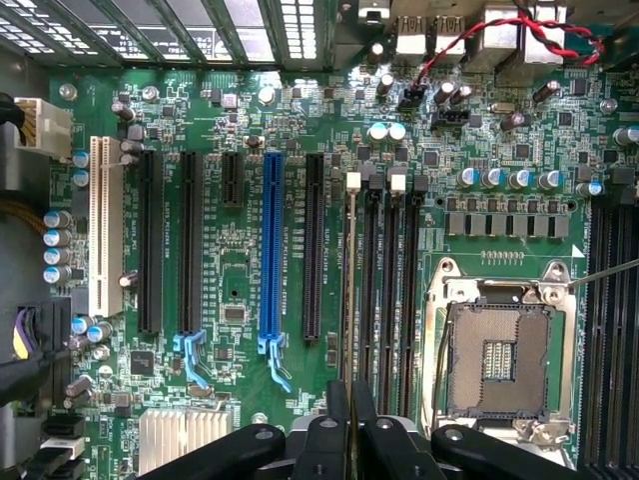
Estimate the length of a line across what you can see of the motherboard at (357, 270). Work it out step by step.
True size ≈ 27.3 cm
Opposite edges: (45, 275), (587, 268)
Apparent size = √((587 − 45)² + (275 − 268)²) = 542 px
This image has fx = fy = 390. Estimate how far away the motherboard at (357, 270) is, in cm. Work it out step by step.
Depth = focal length × true size ÷ apparent size = 390 × 27.3 ÷ 542 = 19.6 cm
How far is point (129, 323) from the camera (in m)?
0.20
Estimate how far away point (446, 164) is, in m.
0.20
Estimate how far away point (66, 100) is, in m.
0.20
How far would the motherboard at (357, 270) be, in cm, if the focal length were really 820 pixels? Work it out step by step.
Depth = focal length × true size ÷ apparent size = 820 × 27.3 ÷ 542 = 41.3 cm
